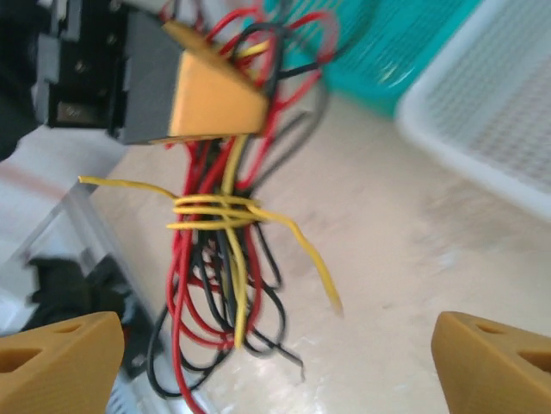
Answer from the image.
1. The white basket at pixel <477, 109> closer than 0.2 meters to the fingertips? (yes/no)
no
